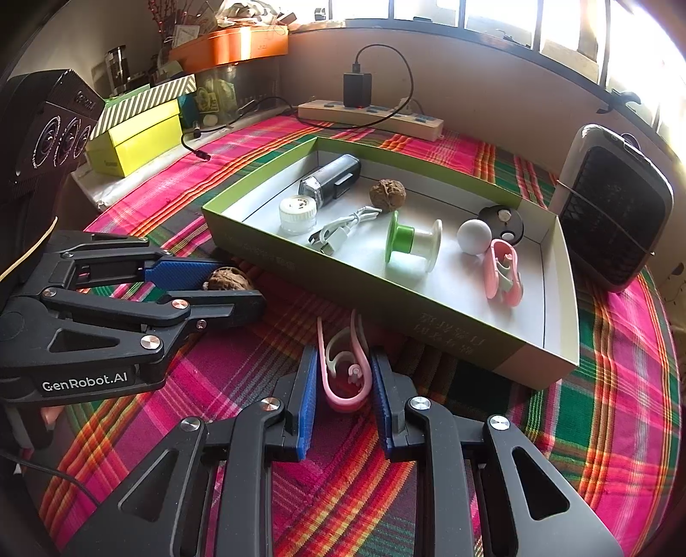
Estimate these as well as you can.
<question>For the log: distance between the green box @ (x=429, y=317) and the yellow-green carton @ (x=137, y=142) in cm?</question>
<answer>49.8</answer>
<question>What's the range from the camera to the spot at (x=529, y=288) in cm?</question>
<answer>15.6</answer>
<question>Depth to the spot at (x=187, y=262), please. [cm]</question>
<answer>12.8</answer>
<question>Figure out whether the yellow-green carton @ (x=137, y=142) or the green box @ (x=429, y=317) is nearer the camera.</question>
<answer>green box</answer>
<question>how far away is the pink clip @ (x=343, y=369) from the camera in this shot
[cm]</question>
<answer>11.5</answer>
